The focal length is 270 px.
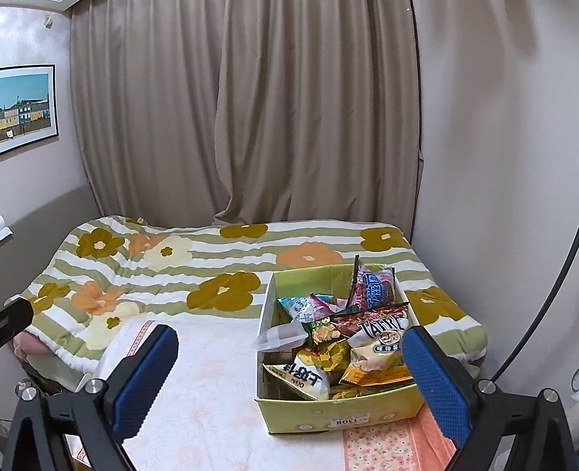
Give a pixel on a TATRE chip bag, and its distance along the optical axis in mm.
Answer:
(380, 329), 310 mm

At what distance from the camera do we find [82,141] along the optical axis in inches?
53.36

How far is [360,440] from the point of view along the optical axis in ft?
1.032

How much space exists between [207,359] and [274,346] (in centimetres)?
22.0

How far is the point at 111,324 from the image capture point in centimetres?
78.2

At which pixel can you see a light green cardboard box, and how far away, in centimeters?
(340, 409), 28.4 centimeters

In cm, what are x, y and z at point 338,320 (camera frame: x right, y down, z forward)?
(6.8, 11.6, 35.4)

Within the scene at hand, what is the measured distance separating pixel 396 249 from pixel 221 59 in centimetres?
131.1

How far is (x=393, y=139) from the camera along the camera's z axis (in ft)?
4.478

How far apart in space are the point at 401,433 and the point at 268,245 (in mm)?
1076

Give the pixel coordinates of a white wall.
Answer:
[506,149]

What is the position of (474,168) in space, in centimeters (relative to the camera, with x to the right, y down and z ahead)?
(73.7, -27.8, 86.6)

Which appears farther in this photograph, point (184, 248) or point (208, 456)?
point (184, 248)

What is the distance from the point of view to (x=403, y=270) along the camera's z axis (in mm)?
1031

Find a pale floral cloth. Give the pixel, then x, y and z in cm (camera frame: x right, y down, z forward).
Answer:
(209, 396), at (-14.8, 29.1, 41.3)

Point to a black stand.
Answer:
(559, 279)

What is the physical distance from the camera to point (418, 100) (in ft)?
4.004

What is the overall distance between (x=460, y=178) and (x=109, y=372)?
138.0 cm

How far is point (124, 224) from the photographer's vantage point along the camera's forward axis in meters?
1.514

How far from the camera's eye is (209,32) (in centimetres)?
113.7

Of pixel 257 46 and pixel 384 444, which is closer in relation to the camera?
pixel 384 444

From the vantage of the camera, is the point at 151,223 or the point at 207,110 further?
the point at 151,223
